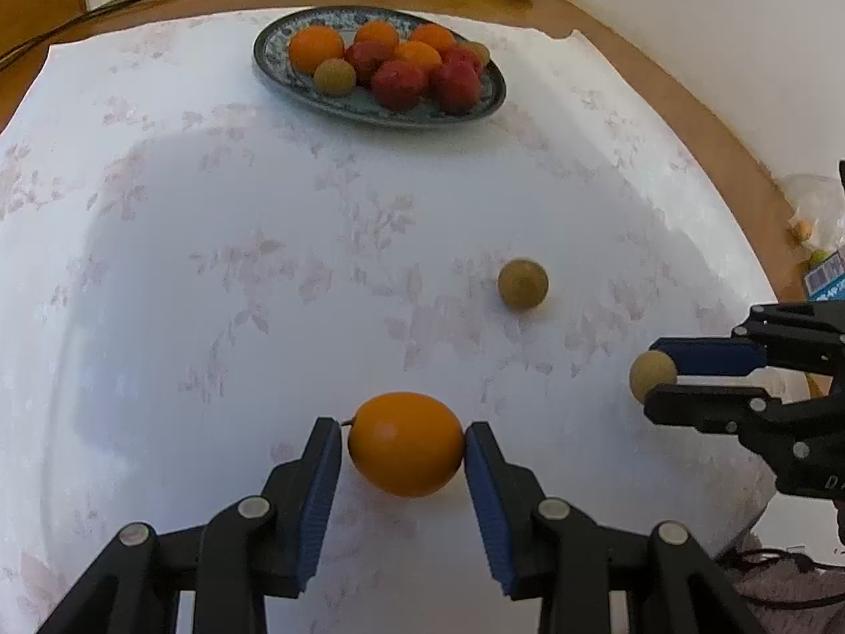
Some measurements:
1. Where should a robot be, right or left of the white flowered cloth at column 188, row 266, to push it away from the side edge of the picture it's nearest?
left
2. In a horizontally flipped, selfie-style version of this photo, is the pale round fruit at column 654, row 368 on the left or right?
left
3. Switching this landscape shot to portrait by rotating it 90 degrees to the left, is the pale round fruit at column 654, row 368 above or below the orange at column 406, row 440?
above
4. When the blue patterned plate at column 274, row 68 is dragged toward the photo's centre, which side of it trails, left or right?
left
